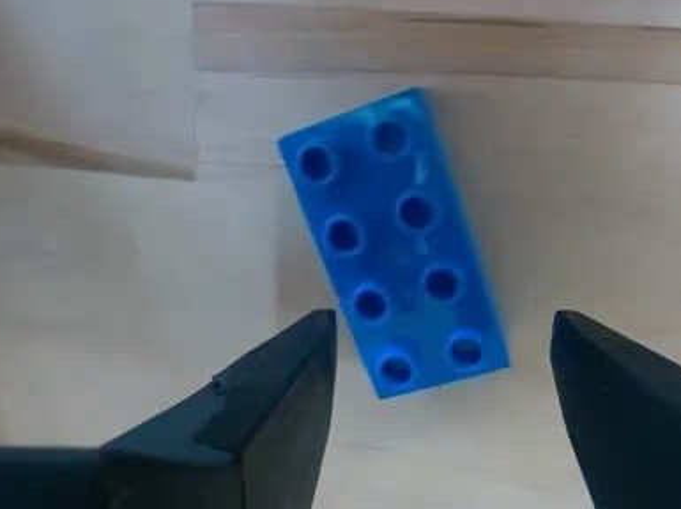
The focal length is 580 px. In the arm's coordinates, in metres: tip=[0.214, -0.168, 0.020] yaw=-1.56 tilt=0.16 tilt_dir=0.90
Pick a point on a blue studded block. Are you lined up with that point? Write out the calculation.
Blue studded block: at (393, 243)
Where the gripper would land: (456, 313)
Offset right in the image ~ -0.013 m
Offset up in the image ~ 0.015 m
Image right, in the arm's axes = (cos(yaw), sin(yaw)) = (cos(-1.56), sin(-1.56)) = (0.011, -1.000)
Image up, in the arm's axes = (-sin(yaw), cos(yaw)) = (1.000, 0.011)
Move = offset right * image right + offset up * image up = -0.013 * (0.011, -1.000) + 0.015 * (1.000, 0.011) = (0.015, 0.013) m
Target = tip + move = (0.214, -0.168) + (0.015, 0.013) = (0.229, -0.155) m
Length of the move = sqrt(0.015**2 + 0.013**2) = 0.01985 m
Lined up (within 0.02 m)? 0.01985 < 0.02, so yes
